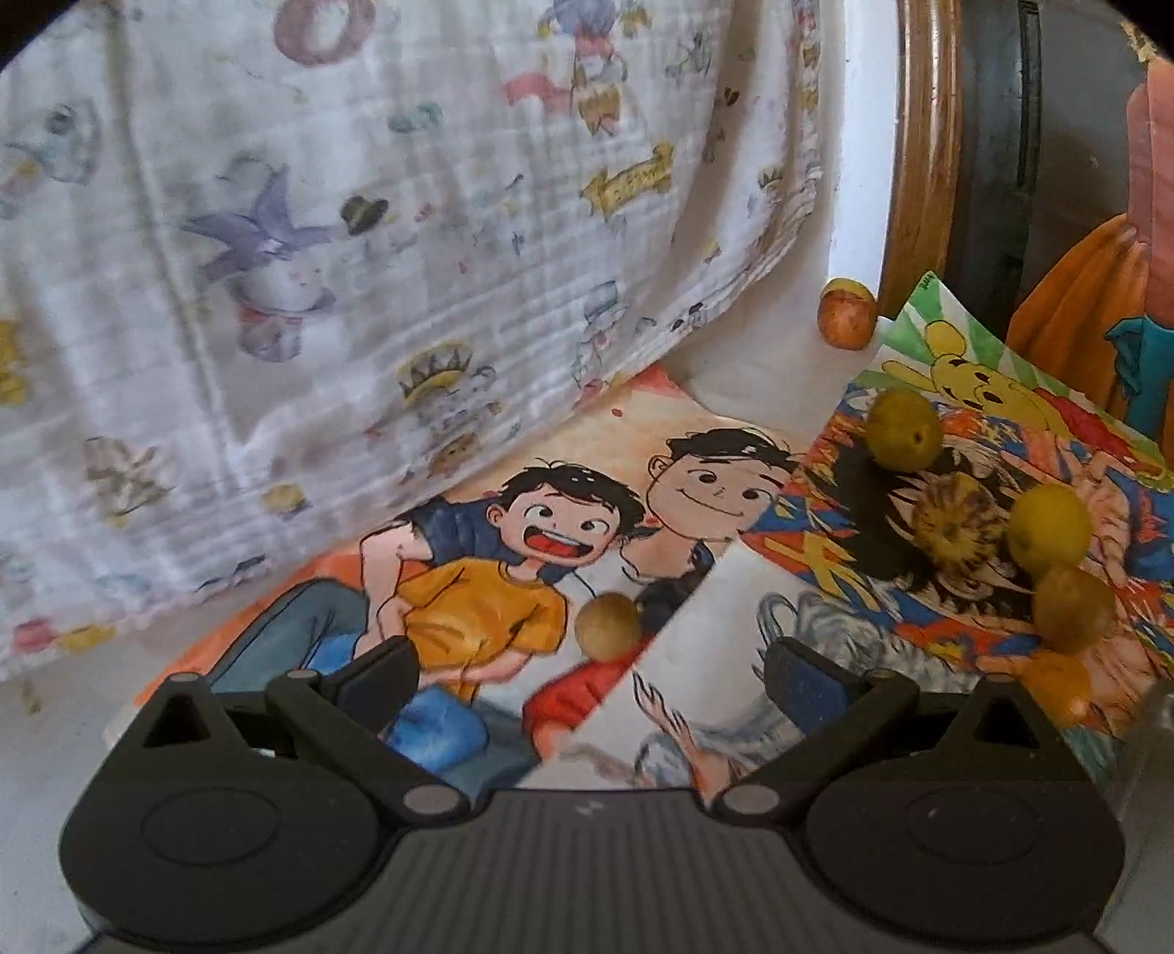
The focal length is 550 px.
Question: If the small round tan fruit located at (902, 428) tows the small brown round fruit located at (609, 630) behind it, which way is the pair heading in the image, right or left?
Answer: Right.

Question: Which half of the photo would you search to find the small round tan fruit located at (902, 428), right or left?
Answer: Right.

Question: Compared with the small round tan fruit located at (902, 428), does the small brown round fruit located at (609, 630) have more room between it and the photo's bottom edge?
Answer: No.

Question: In a right-to-left scan of the image, is the printed cloth located at (315, 253) met after or before the midpoint?
Answer: After.

